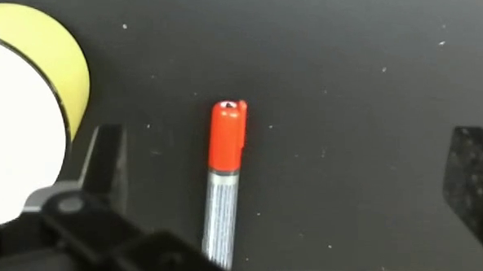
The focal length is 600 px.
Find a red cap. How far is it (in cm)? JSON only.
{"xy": [228, 111], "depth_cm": 32.6}
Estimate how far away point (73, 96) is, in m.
0.282
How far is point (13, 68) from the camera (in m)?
0.247
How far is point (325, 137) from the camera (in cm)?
34.6
